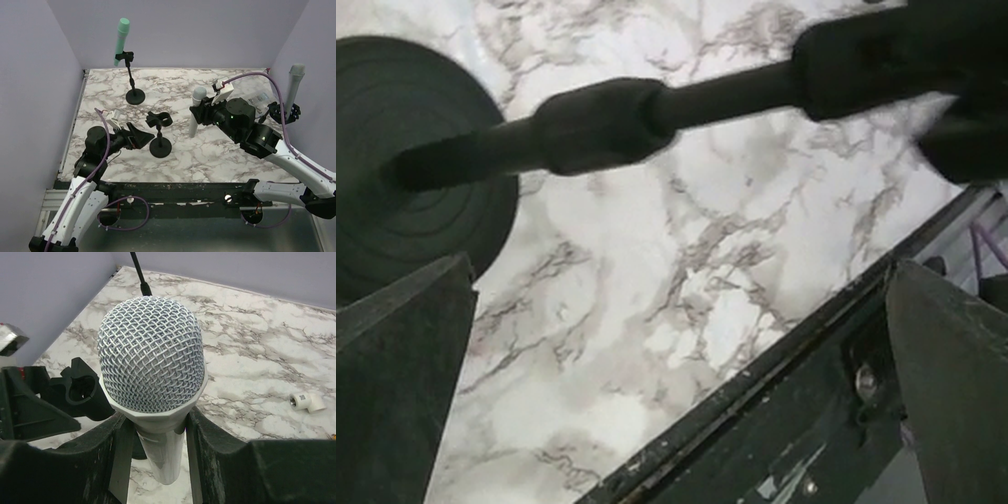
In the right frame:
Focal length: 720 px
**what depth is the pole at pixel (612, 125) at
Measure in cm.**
About 18.2 centimetres.

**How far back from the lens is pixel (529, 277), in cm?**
About 33.7 centimetres.

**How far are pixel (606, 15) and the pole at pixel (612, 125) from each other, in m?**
About 0.217 metres.

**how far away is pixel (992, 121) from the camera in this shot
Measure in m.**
About 0.101 metres.

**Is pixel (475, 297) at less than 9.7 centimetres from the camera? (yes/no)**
No.

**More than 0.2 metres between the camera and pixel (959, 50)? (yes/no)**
No.

